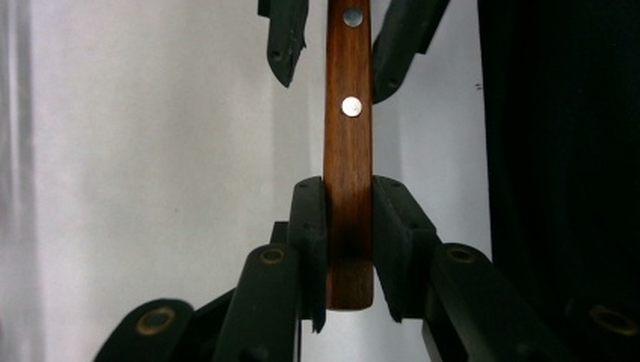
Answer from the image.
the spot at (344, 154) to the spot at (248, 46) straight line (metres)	0.100
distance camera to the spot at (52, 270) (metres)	0.159
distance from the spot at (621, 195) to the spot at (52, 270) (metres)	0.281
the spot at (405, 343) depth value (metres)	0.145
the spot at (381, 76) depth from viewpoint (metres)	0.103
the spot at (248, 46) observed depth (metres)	0.156
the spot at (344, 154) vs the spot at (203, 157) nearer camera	spot at (344, 154)
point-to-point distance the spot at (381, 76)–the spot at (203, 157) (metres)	0.094
